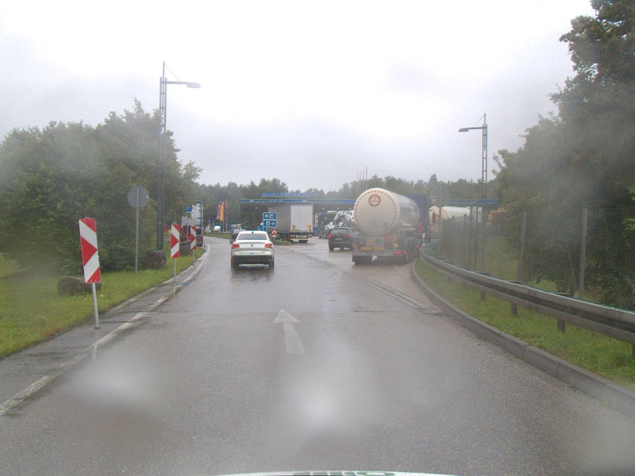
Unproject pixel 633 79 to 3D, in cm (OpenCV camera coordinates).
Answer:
(843, -405, 1719)

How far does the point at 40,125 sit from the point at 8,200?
9.24 ft

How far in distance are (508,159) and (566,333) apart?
73.6 ft

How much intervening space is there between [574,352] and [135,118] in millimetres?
47115

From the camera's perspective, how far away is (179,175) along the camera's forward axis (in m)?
41.5

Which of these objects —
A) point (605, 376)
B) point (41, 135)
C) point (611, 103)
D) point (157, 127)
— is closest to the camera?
point (605, 376)

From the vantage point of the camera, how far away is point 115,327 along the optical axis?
10.3 metres

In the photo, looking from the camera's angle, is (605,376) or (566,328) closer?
(605,376)

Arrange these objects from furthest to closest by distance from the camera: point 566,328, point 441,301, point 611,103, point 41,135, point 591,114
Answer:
point 41,135, point 591,114, point 611,103, point 441,301, point 566,328

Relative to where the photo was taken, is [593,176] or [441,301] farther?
[593,176]

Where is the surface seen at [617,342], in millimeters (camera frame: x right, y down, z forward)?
(3665, 1221, 7885)

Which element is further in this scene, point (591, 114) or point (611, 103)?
point (591, 114)

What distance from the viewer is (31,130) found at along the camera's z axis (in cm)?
2365

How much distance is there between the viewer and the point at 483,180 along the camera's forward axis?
45391 mm

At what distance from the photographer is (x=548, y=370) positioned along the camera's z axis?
24.2ft

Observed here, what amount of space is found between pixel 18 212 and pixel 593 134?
17.6 metres

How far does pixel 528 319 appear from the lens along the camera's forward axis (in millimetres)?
10128

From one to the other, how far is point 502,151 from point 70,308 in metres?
24.7

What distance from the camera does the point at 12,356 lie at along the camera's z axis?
8017mm

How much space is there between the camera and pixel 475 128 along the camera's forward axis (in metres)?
45.5

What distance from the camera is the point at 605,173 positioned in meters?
14.9

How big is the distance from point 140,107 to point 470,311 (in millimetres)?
43180

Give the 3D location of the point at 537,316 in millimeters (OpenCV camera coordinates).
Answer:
(3626, 1237, 10626)
